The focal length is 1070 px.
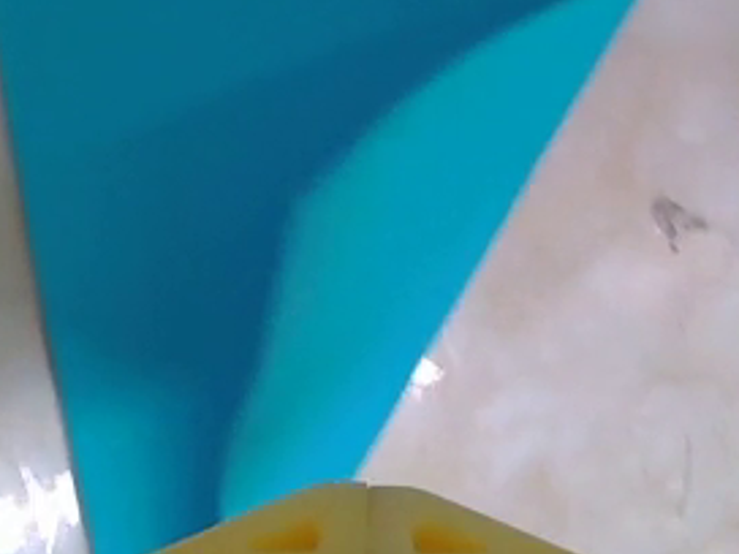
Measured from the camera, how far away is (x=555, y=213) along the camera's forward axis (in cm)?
15.6

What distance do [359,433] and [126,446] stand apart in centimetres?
3.3

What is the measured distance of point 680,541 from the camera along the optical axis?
187 mm

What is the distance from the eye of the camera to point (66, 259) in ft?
0.402

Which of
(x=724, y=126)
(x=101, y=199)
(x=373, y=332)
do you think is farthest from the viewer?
(x=724, y=126)

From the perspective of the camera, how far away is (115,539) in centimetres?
13.4

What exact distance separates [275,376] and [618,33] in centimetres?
7.0

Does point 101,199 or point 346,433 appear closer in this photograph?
point 101,199

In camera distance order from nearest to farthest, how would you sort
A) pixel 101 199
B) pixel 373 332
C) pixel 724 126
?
pixel 101 199 < pixel 373 332 < pixel 724 126

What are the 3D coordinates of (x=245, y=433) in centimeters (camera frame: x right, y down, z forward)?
(-1.6, 2.0, 14.0)

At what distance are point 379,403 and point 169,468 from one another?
3.0cm

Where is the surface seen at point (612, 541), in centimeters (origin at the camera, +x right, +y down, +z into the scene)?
(3.9, 4.2, 17.9)

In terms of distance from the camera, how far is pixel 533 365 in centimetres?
16.1

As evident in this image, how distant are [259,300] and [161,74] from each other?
31 mm

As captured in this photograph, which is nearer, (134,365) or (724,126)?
(134,365)

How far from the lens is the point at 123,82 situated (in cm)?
12.1

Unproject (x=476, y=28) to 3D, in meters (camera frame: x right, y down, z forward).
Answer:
(0.015, -0.034, 0.142)

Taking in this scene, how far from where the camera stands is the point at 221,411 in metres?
0.137

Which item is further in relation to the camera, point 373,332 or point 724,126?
point 724,126

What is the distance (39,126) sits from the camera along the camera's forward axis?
11.7cm

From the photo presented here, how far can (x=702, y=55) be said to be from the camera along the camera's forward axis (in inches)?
6.44

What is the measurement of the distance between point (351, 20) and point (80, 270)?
45 millimetres
